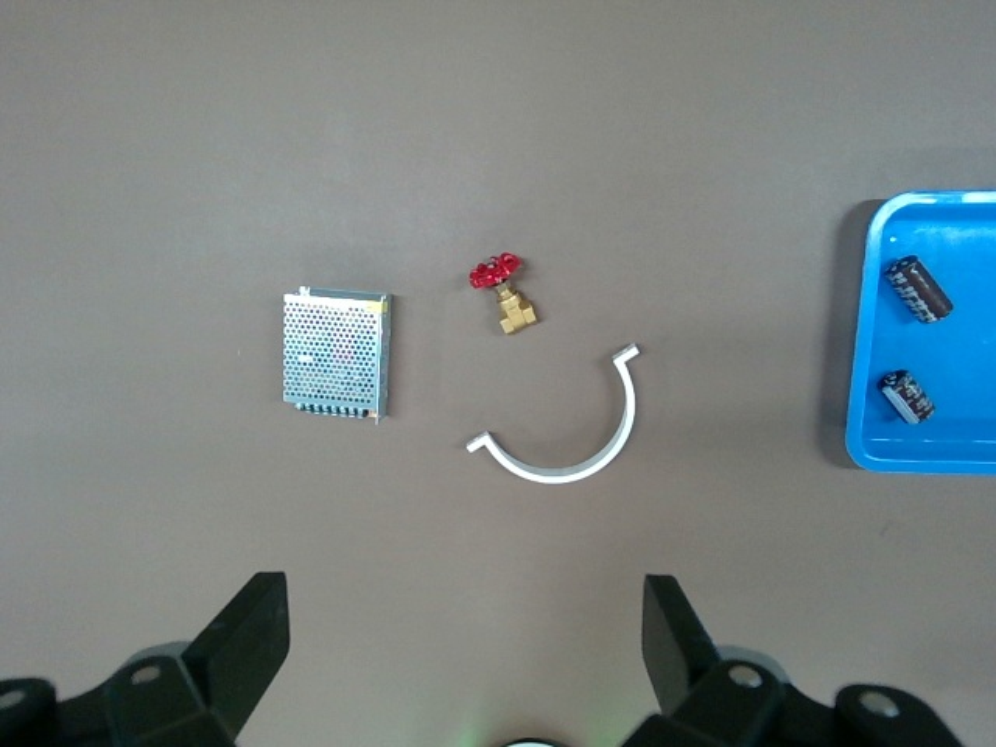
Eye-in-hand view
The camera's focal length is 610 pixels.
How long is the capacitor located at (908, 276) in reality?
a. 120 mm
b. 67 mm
b
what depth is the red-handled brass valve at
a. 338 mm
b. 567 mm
b
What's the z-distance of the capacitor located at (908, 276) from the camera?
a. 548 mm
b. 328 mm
a
